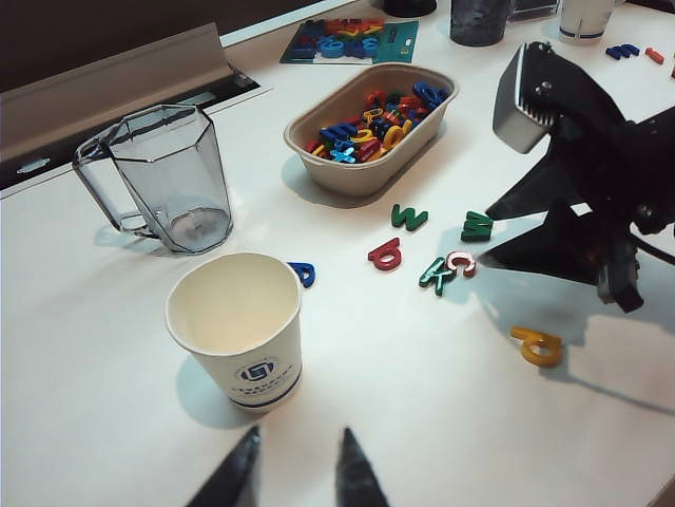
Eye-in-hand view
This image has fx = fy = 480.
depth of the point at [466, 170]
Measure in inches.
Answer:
18.3 inches
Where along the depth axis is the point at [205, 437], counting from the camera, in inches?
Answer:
11.8 inches
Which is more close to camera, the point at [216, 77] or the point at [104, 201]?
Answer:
the point at [104, 201]
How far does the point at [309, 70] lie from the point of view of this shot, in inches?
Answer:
25.0 inches
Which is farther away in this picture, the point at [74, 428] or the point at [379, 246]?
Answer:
the point at [379, 246]
